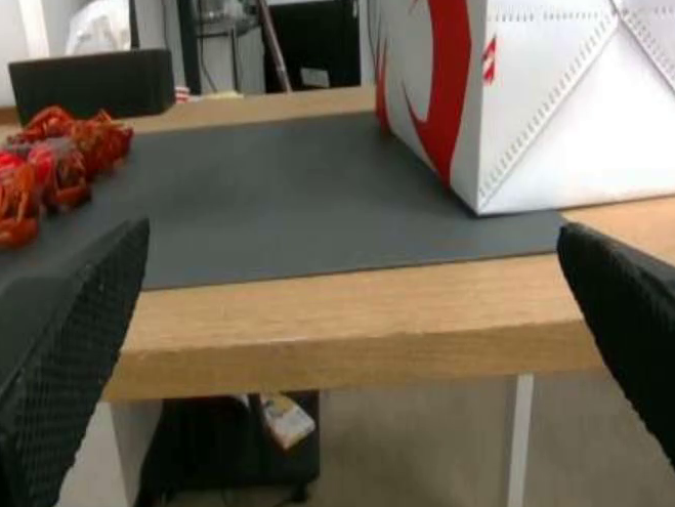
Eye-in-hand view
**Work out whether the spot at <587, 456> or the spot at <244, 204> is the more distant one.
A. the spot at <587, 456> B. the spot at <244, 204>**
A. the spot at <587, 456>

**What's the depth of the spot at <101, 271> in this frame?
A. 41 centimeters B. 5 centimeters C. 9 centimeters D. 20 centimeters**
C. 9 centimeters

**From the camera, how far is the spot at <382, 271>?
A. 105 centimeters B. 201 centimeters C. 55 centimeters D. 29 centimeters**
D. 29 centimeters

**Quick one: depth of the spot at <209, 202>?
A. 150 centimeters B. 41 centimeters C. 22 centimeters D. 79 centimeters**
B. 41 centimeters

**Distance, the spot at <587, 456> to the spot at <273, 344>?
A. 362 centimeters B. 129 centimeters C. 216 centimeters D. 606 centimeters**
B. 129 centimeters

**Distance from camera to the spot at <341, 416> minus distance to the spot at <273, 344>: what is it?
A. 479 centimeters B. 123 centimeters C. 62 centimeters D. 243 centimeters**
B. 123 centimeters

**What is the Euclidean distance between the spot at <101, 271> and the spot at <341, 416>?
A. 211 centimeters B. 142 centimeters**
B. 142 centimeters

